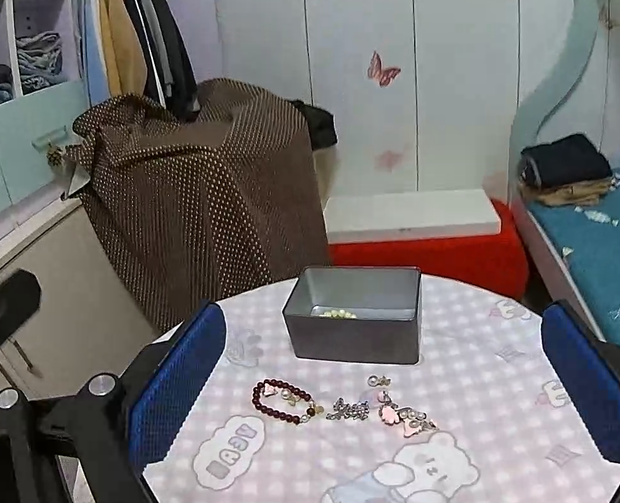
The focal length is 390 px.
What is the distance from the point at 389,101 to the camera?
1375mm

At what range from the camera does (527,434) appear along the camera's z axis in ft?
0.98

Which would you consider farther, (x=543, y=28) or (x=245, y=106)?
(x=543, y=28)

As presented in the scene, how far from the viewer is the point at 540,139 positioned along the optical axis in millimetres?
1299

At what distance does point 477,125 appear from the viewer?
1346 mm

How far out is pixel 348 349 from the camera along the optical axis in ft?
1.39

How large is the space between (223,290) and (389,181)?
900 mm

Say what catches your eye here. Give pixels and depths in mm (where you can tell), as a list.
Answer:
- red bench [434,249]: 1262 mm
- brown dotted cloth [205,192]: 823 mm
- yellow bead bracelet [339,313]
- dark red bead bracelet [281,402]

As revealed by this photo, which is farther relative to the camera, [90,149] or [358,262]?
[358,262]

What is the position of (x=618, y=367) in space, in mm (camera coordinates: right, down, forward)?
(67, 29, 66)

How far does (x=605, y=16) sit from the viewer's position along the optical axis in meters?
0.97

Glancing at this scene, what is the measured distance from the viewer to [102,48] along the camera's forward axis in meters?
0.93

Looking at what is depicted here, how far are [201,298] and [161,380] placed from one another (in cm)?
96.7

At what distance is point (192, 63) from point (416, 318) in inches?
54.07

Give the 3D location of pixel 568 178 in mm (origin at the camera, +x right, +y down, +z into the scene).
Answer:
(865, -227, 1107)

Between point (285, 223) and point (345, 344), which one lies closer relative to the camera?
point (345, 344)

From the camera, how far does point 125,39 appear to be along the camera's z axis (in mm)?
995

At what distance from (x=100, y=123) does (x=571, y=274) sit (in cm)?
134.6
